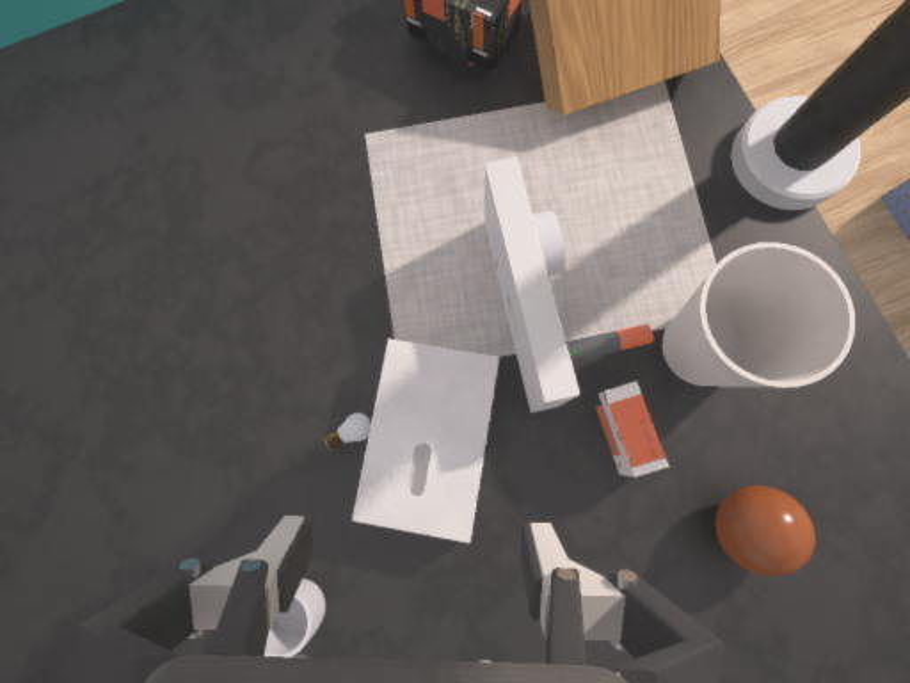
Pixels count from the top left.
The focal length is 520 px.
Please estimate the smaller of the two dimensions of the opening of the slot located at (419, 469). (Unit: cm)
1.2
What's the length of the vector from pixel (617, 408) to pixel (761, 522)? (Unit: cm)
10.9
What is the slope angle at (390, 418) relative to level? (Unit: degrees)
0
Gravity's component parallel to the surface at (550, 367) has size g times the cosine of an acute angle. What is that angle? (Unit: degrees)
90
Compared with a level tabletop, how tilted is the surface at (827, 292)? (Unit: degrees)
83
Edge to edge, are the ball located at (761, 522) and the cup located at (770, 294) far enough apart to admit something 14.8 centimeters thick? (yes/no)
no
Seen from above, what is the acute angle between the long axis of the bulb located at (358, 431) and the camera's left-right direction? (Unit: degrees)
28
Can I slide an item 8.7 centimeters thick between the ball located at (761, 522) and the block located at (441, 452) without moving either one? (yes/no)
yes
